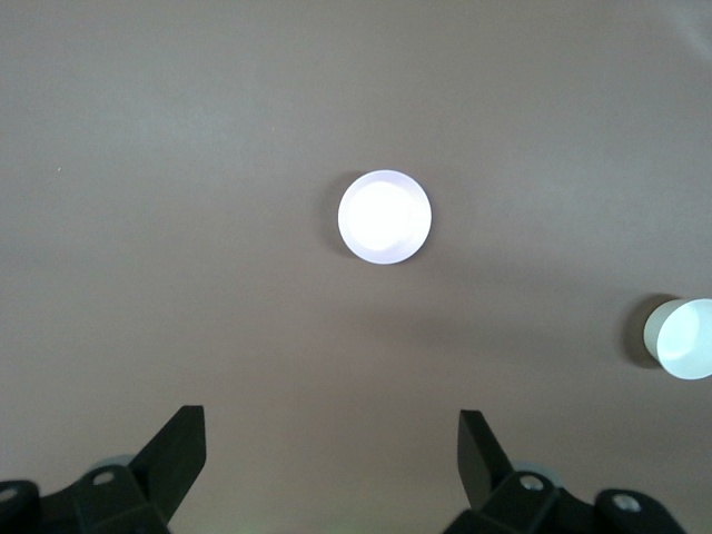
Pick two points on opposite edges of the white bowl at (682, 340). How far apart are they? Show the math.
Real size ≈ 11.1 cm
Opposite edges: (676, 299), (676, 377)
Size in pixels = 377 - 299 = 78 px
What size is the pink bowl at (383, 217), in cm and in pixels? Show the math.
Real size ≈ 12.9 cm
Opposite edges: (337, 217), (432, 217)
Size in pixels = 432 - 337 = 95 px
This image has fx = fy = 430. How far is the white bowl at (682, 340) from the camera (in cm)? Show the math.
Distance = focal length · real size / size in pixels = 430 · 11.1 / 78 = 61.2 cm
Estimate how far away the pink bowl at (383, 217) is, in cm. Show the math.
Distance = focal length · real size / size in pixels = 430 · 12.9 / 95 = 58.4 cm
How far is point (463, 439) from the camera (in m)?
0.14
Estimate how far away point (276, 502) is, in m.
0.67
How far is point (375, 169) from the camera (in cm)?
59.1
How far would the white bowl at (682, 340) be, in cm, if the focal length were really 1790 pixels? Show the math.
Distance = focal length · real size / size in pixels = 1790 · 11.1 / 78 = 254.7 cm
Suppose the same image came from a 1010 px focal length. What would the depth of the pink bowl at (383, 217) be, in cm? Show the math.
Distance = focal length · real size / size in pixels = 1010 · 12.9 / 95 = 137.1 cm
